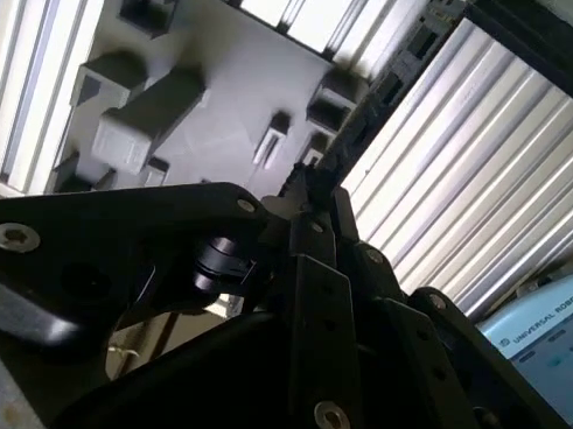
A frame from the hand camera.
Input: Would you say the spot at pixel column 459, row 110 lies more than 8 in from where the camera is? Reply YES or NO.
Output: YES.
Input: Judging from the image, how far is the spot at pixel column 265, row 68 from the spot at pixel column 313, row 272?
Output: Around 11.4 in, point to point.
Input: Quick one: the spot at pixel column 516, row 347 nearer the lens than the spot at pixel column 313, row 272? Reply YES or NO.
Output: NO.
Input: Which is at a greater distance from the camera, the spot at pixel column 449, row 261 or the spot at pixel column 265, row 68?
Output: The spot at pixel column 449, row 261 is the more distant one.
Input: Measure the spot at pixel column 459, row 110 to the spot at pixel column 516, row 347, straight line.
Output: It comes to 9.3 in.
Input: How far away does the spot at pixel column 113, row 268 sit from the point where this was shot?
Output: 3.0 in.
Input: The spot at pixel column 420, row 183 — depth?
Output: 15.7 in or so.
